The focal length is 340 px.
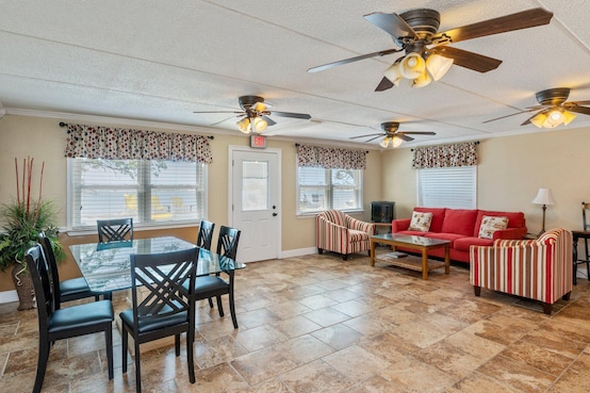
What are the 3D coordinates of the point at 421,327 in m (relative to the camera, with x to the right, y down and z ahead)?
(1.19, 1.23, 3.22)

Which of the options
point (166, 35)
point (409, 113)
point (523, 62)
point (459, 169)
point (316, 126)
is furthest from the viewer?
point (459, 169)

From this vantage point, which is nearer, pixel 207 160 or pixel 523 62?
pixel 523 62

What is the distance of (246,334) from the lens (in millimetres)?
3063

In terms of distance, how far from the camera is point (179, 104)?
392 centimetres

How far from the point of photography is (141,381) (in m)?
2.24

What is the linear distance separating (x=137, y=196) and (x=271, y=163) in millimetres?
2284

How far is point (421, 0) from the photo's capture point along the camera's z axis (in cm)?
176

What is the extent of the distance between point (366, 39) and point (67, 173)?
4.07 metres

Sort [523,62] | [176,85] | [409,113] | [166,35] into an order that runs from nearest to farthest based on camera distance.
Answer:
[166,35] < [523,62] < [176,85] < [409,113]

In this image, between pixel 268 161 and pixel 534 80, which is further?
pixel 268 161

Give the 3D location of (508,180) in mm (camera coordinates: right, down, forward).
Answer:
(3603, -268, 5765)

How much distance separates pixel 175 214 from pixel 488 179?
5321 millimetres

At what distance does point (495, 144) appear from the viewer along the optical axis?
591 cm

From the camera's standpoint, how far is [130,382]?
234 cm

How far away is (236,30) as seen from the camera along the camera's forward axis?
2.10 meters

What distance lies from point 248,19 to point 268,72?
2.90 ft

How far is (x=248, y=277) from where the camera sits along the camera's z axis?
5.00 meters

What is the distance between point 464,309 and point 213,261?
272cm

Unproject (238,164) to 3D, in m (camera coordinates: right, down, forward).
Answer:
(-0.96, -0.53, 5.78)

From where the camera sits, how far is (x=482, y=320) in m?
3.39

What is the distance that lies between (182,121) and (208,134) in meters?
0.60

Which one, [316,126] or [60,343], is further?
[316,126]
